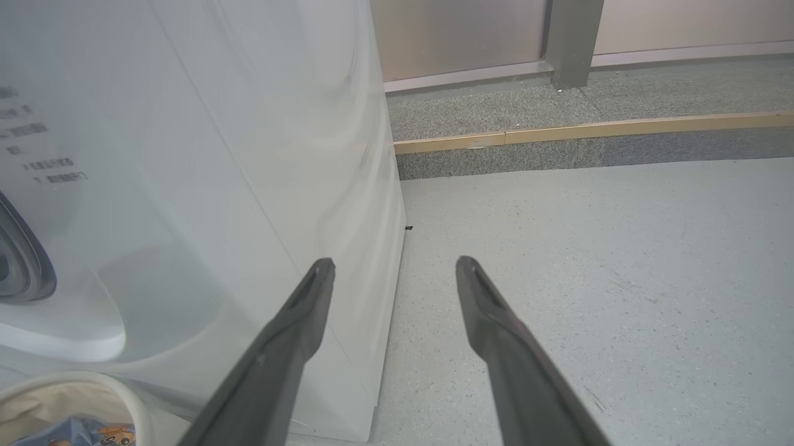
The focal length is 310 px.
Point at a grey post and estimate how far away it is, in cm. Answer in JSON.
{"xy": [574, 20], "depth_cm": 77.8}
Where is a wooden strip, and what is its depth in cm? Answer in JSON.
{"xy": [467, 141], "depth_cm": 77.7}
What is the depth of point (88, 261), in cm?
15.2
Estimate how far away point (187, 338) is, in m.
0.200
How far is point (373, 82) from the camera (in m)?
0.453
